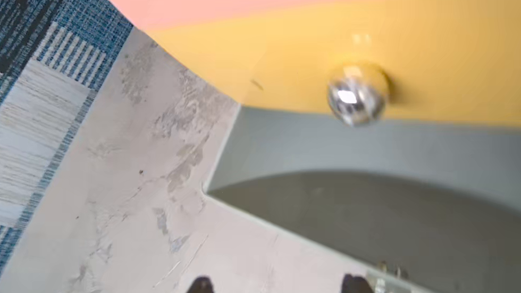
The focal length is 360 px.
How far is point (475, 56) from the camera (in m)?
0.09
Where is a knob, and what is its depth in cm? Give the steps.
Pixel: (359, 83)
Opposite edges: (327, 94), (389, 94)
Size in pixels = 389 - 327 = 62 px
Physical size ≈ 1.9 cm
Depth = focal length * physical size / size in pixels = 360 * 1.9 / 62 = 11.0 cm
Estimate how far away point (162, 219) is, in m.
0.39
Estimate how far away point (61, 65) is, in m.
0.65
